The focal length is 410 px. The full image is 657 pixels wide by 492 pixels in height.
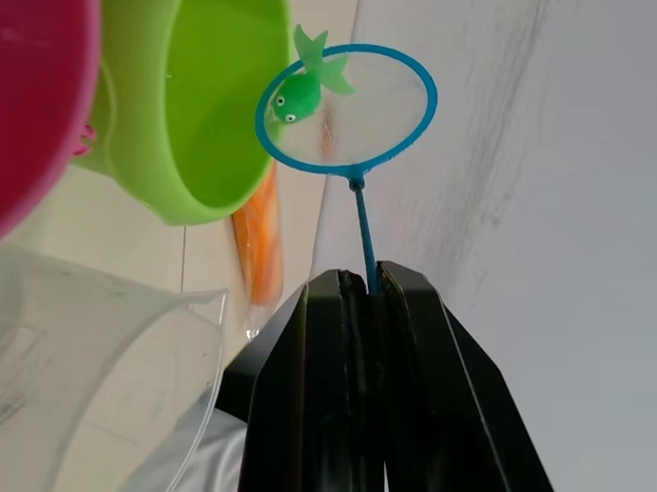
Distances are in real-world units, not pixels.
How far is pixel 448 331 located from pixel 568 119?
629 mm

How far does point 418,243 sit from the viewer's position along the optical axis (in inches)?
29.11

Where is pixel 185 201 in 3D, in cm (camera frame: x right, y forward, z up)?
(-6.3, 18.0, 1.9)

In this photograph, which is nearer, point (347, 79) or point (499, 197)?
point (347, 79)

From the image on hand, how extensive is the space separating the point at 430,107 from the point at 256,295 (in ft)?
1.267

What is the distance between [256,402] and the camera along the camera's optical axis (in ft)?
0.206

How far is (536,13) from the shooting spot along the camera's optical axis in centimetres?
54.9

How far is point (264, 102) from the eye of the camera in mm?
186

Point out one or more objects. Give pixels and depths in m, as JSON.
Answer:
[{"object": "small green fish", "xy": [305, 87], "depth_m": 0.186}]

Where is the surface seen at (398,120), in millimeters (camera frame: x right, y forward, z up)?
(29, 174, 53)

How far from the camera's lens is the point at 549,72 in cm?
56.3

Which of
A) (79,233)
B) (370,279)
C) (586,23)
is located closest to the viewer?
(370,279)

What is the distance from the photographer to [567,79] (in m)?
0.561

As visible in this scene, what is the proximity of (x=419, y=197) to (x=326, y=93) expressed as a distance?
0.551 metres

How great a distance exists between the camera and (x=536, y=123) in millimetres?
590

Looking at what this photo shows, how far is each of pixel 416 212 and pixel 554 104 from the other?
0.262 m

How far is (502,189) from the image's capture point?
0.635 meters

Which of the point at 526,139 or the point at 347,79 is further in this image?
the point at 526,139
